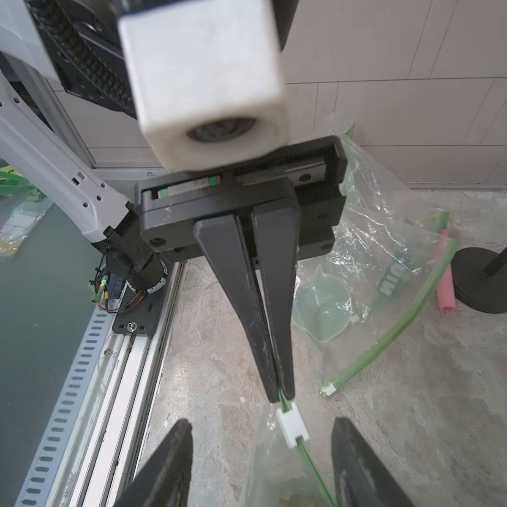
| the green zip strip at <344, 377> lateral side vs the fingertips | right |
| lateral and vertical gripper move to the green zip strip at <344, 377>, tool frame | right by 114 mm, down by 212 mm |
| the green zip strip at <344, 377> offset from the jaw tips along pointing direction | 227 mm |
